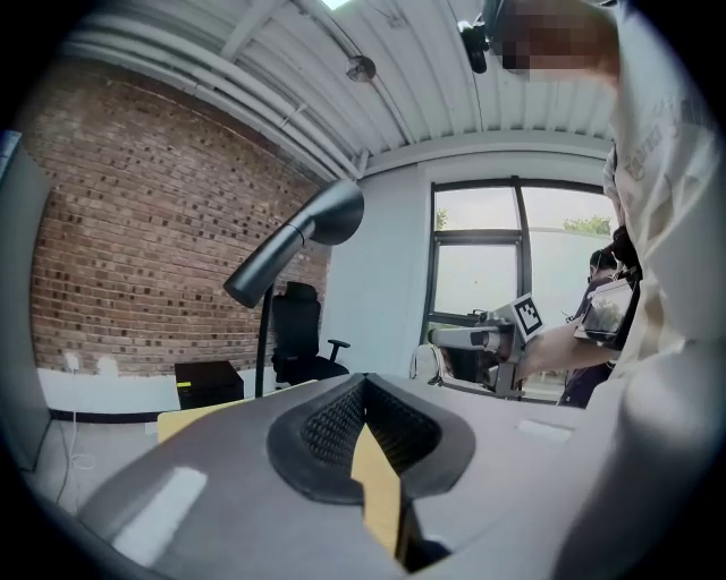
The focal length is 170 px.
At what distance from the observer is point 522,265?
4.058 feet

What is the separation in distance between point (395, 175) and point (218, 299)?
7.422 ft

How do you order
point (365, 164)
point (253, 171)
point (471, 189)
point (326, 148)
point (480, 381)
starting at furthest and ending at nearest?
point (365, 164)
point (471, 189)
point (326, 148)
point (253, 171)
point (480, 381)

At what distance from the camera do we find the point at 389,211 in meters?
1.833

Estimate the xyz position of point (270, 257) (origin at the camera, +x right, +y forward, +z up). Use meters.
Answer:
(-0.121, 0.208, 0.042)

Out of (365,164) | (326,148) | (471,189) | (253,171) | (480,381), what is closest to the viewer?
(480,381)

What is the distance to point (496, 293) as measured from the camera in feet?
4.573

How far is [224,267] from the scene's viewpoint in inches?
44.97

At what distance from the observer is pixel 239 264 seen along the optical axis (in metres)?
1.247

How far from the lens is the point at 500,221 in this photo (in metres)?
1.432

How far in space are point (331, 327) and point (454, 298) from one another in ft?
4.644

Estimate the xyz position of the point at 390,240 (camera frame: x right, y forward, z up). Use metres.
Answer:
(0.300, 1.786, 0.524)

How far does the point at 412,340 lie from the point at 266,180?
2072 mm

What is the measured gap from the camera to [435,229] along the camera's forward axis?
1.761m

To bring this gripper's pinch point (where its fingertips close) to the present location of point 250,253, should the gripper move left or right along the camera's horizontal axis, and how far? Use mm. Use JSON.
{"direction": "left", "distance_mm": 981}

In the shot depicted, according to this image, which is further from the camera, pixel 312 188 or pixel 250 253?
pixel 312 188

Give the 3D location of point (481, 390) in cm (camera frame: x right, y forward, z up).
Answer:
(112.5, 129.6, -96.0)

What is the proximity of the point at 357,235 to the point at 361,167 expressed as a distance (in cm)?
83.8

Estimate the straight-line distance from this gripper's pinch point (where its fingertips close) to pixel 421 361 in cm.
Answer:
150.8

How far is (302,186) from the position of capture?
1680 millimetres

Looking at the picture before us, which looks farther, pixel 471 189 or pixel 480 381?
pixel 471 189

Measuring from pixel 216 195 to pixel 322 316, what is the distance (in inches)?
66.57

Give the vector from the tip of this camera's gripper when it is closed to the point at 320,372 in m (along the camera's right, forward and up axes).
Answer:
(-0.357, 1.203, -0.632)

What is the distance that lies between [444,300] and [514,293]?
691mm

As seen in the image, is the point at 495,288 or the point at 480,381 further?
the point at 495,288

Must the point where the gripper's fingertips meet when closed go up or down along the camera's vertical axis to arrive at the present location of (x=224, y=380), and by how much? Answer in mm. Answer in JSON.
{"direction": "down", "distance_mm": 537}

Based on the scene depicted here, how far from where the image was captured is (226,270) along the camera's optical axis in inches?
45.61
